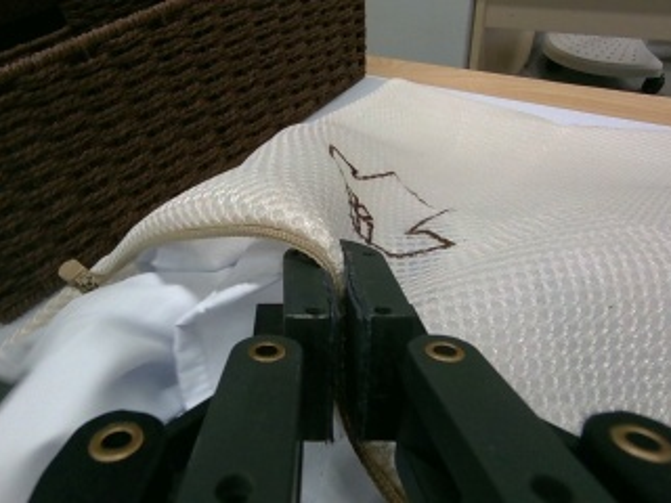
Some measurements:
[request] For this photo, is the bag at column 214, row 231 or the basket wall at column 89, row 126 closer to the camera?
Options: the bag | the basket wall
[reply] the bag
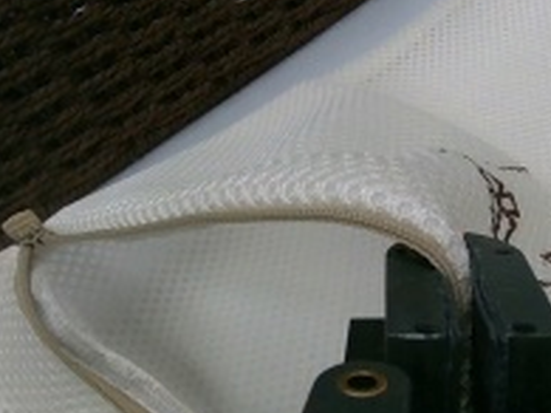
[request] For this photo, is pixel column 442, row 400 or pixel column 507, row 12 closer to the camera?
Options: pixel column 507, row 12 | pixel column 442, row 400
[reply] pixel column 442, row 400
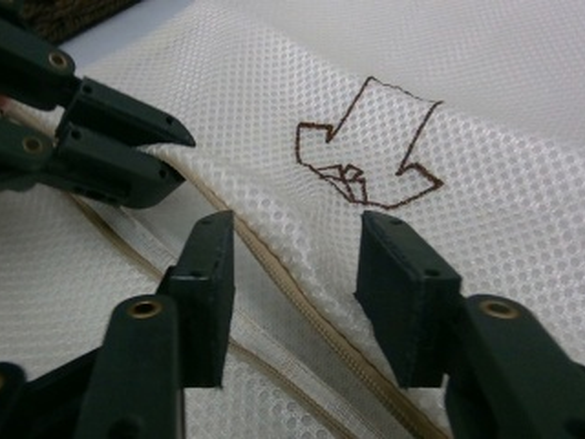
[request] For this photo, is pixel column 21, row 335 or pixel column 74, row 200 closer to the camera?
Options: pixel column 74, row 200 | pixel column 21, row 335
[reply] pixel column 21, row 335
